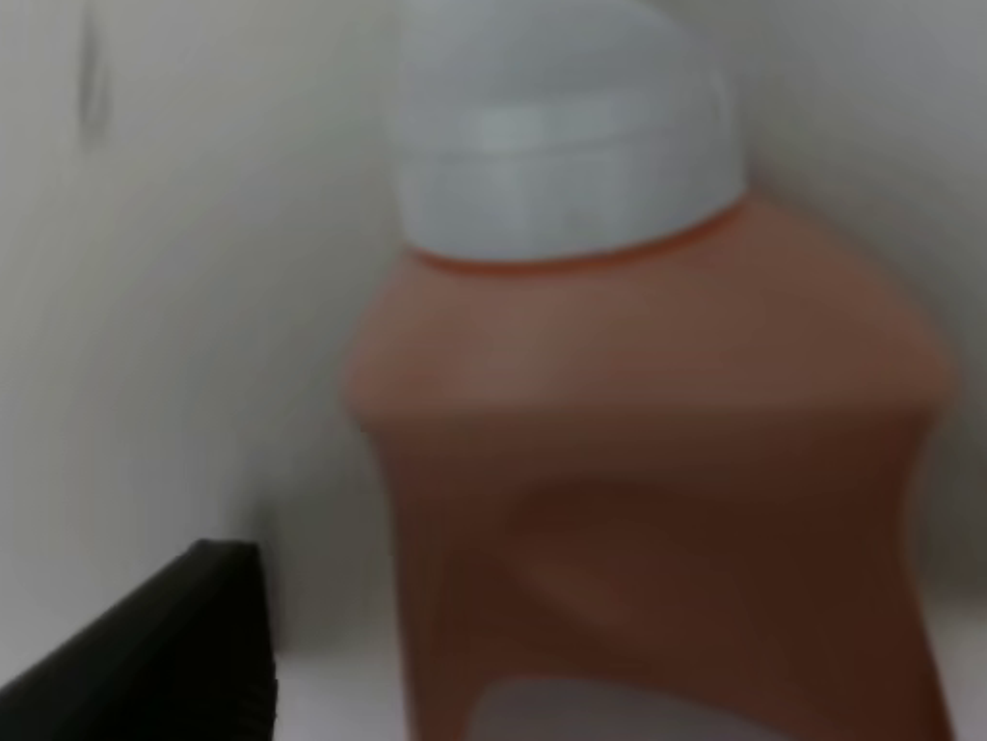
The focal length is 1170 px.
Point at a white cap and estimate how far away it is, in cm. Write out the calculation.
Pixel: (565, 128)
Endpoints: (396, 112), (731, 112)
Apparent size = 731 - 396 = 335 px
Physical size ~ 3.2 cm
Depth = focal length * physical size / apparent size = 1170 * 3.2 / 335 = 11.2 cm
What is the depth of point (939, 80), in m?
0.12
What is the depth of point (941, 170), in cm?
12.6
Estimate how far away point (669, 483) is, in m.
0.11
